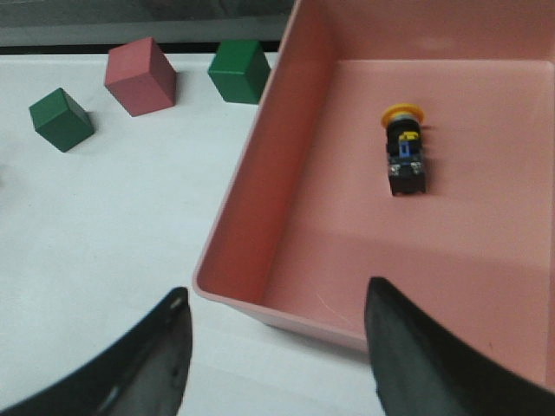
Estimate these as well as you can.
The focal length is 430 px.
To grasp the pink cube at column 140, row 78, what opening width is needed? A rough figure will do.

roughly 0.09 m

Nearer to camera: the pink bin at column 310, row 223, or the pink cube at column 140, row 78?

the pink bin

